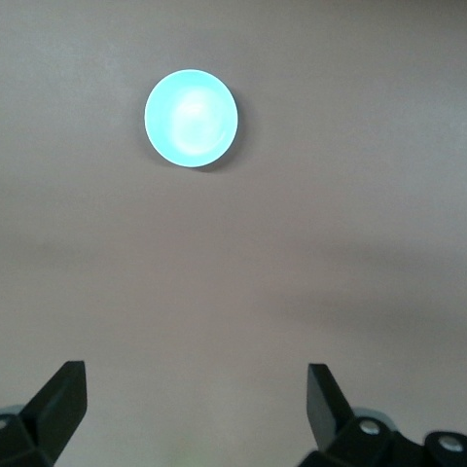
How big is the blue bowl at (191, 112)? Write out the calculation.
True size: about 12.1 cm
Opposite edges: (191, 70), (191, 166)
Size in the image = 166 - 70 = 96 px
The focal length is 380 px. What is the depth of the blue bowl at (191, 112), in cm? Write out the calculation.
Distance = focal length * true size / size in the image = 380 * 12.1 / 96 = 47.9 cm
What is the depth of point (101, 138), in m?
0.54
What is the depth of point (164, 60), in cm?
50.6
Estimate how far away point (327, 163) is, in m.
0.52
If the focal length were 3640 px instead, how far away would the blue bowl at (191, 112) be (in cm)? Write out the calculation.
Distance = focal length * true size / size in the image = 3640 * 12.1 / 96 = 458.8 cm
